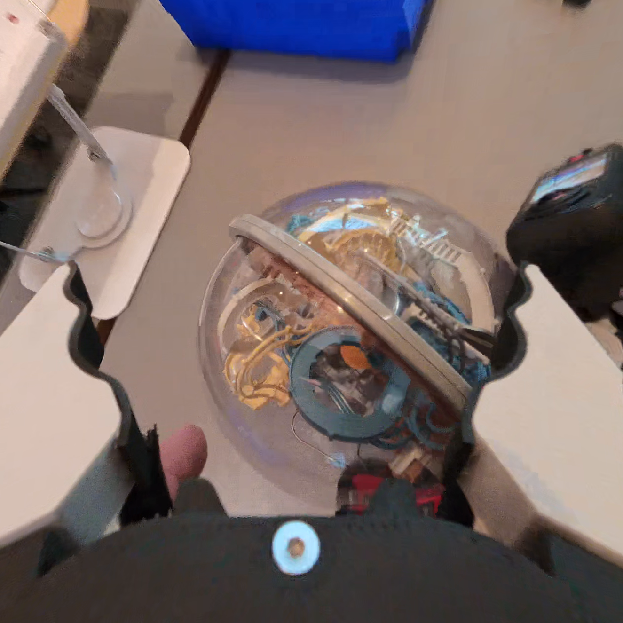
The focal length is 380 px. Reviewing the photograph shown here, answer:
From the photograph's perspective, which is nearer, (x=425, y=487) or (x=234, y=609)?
(x=234, y=609)

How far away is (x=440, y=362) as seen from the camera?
0.138m

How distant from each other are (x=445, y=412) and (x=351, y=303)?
6.0 cm

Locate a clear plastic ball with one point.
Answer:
(341, 327)

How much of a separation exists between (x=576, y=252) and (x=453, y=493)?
109mm

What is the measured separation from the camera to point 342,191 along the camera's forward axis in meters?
0.198

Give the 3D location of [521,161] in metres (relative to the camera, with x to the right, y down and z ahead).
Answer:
(0.198, -0.144, 0.356)

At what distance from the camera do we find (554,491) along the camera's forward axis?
63mm

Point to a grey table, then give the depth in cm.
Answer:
(336, 126), 40.2 cm

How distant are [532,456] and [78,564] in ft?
0.227

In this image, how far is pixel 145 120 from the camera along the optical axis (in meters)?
0.458

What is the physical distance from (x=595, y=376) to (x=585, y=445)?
0.065 ft

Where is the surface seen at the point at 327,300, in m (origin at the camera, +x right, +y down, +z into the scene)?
(0.007, -0.006, 0.170)

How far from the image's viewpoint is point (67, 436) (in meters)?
0.067

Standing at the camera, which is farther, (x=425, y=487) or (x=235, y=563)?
(x=425, y=487)

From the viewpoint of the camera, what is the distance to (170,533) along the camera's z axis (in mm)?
52

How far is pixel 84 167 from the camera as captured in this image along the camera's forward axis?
17.99 inches

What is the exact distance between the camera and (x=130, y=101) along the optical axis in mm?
469
